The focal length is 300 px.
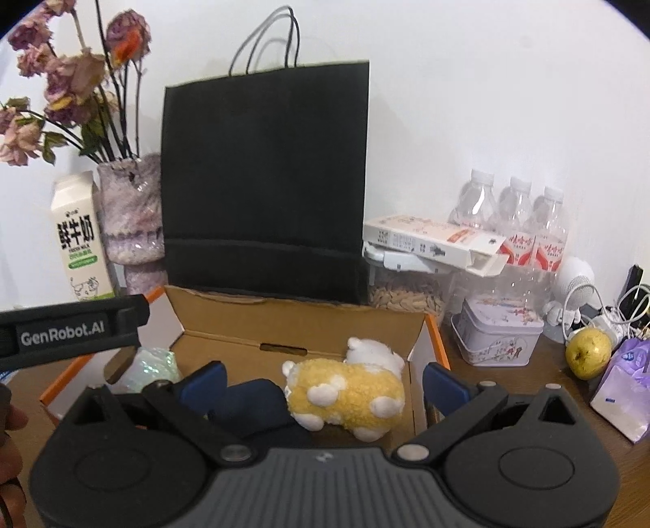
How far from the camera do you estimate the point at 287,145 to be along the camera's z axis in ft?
0.914

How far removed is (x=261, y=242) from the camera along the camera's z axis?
331mm

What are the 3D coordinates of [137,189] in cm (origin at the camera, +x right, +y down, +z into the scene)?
(-24.2, -13.1, 31.6)

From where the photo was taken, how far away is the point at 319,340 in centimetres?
34.7

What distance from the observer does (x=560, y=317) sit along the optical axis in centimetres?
37.4

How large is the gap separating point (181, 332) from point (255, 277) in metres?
0.133

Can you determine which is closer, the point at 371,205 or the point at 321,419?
the point at 321,419

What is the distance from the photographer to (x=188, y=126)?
0.934 ft

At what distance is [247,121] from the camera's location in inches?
10.83

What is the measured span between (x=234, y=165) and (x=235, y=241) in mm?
88

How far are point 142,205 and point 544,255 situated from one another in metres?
0.554

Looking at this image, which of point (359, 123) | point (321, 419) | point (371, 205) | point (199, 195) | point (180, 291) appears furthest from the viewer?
point (371, 205)

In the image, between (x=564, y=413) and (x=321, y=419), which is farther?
(x=321, y=419)

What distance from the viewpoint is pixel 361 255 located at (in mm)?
315

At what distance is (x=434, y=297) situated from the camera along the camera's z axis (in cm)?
34.6

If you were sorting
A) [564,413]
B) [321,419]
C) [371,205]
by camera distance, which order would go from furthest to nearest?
[371,205] > [321,419] > [564,413]

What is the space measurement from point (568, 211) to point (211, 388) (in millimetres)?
520

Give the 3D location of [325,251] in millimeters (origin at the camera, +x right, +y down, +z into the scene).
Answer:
(-1, -44, 320)

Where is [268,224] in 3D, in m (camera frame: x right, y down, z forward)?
(-0.063, -0.074, 0.321)

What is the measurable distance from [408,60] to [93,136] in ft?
1.444

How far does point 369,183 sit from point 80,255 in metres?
0.430

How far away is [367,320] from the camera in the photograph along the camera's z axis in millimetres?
326

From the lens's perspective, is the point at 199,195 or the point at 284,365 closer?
the point at 284,365
